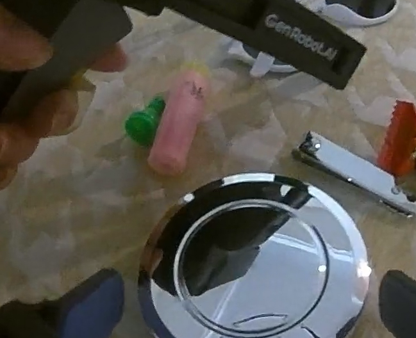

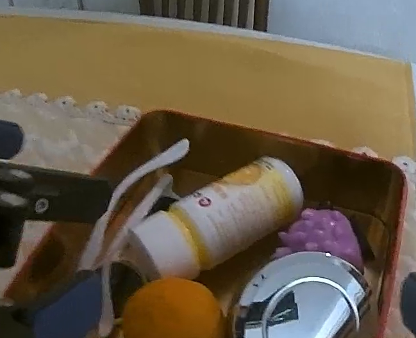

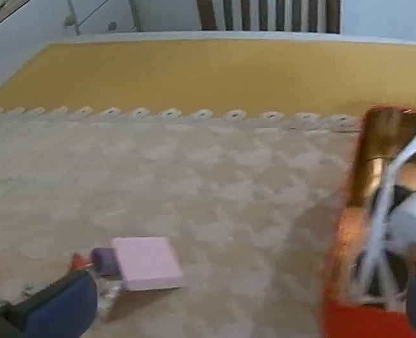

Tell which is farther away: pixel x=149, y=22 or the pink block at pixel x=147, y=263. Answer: pixel x=149, y=22
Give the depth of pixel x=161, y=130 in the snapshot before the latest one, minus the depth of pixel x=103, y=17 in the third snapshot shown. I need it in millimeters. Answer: -873
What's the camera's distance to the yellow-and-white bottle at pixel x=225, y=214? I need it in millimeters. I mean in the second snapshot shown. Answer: 276
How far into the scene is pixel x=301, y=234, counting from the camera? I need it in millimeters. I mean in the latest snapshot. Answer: 345
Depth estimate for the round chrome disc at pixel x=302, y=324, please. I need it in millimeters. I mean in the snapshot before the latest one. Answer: 222
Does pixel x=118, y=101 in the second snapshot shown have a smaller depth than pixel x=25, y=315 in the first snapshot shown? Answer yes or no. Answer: No
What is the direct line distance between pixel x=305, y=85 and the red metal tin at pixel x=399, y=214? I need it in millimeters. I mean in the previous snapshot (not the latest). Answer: 230
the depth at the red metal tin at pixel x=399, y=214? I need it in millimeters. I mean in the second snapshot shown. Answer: 255
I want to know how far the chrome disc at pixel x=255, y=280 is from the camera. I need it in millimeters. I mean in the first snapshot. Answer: 144
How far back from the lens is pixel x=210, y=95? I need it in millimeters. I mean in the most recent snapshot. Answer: 509
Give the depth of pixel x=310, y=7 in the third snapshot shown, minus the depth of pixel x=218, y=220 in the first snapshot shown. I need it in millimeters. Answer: 932
